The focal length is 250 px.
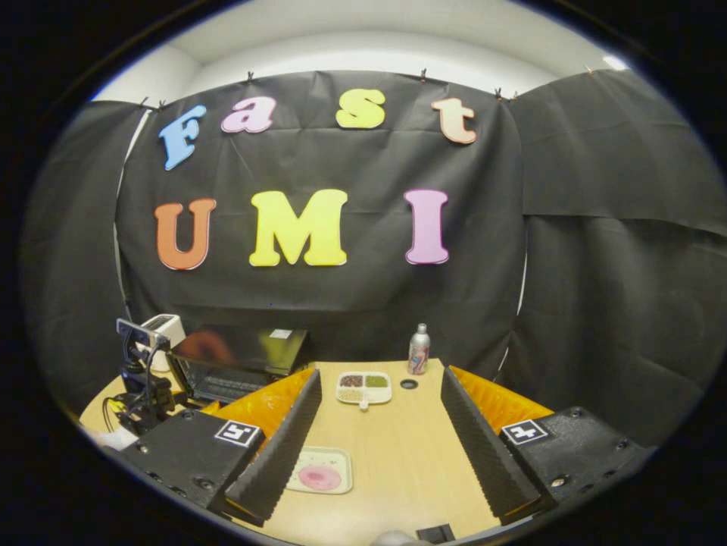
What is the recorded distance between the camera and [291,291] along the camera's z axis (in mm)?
841

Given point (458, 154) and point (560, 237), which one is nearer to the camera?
point (560, 237)

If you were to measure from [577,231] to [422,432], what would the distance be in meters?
0.84

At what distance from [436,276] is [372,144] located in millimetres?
630

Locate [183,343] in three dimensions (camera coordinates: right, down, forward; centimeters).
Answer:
(-49.0, 20.8, 49.1)

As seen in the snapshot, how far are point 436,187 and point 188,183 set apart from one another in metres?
0.96

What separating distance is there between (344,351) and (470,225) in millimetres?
730

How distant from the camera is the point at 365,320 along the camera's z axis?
86.0 centimetres

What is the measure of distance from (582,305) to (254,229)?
1.19 metres

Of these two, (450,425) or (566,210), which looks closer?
(450,425)

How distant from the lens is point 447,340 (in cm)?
88.0

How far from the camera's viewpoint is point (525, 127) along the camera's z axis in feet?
2.47

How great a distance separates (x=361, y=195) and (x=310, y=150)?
29.6cm

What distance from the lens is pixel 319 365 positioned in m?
0.77

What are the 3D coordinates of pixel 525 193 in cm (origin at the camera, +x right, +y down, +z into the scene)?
(69.4, -39.8, 82.5)

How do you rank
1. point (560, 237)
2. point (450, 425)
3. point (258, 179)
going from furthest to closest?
point (258, 179)
point (560, 237)
point (450, 425)

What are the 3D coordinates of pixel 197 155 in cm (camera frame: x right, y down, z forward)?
(-66.1, -52.5, 66.6)

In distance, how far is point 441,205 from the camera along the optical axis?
822 mm

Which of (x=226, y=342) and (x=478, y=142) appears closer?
(x=226, y=342)

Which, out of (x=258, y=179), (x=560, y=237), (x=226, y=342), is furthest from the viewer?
(x=258, y=179)

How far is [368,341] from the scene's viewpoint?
0.87 meters

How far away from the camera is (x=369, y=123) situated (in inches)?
32.44

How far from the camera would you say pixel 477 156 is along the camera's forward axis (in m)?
0.82
